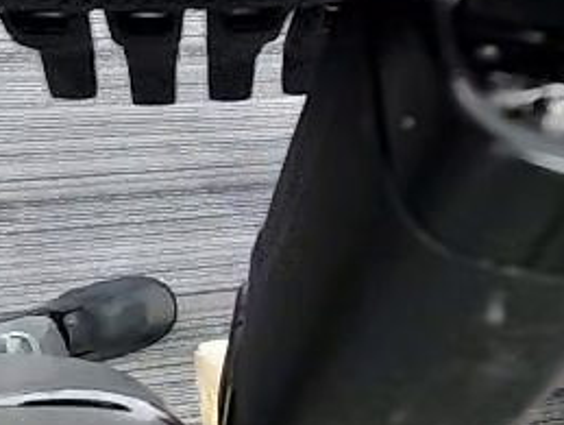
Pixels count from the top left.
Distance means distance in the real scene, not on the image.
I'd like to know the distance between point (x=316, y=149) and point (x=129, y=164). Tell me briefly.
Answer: ~0.545m
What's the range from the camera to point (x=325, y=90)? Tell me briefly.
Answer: Roughly 0.062m from the viewpoint.
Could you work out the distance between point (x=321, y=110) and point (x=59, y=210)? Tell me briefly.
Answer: The distance is about 0.543m.
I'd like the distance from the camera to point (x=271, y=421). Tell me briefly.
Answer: Close to 0.077m.
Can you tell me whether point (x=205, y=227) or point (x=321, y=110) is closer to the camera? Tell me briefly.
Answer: I'd say point (x=321, y=110).
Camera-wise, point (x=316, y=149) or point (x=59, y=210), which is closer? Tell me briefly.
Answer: I'd say point (x=316, y=149).
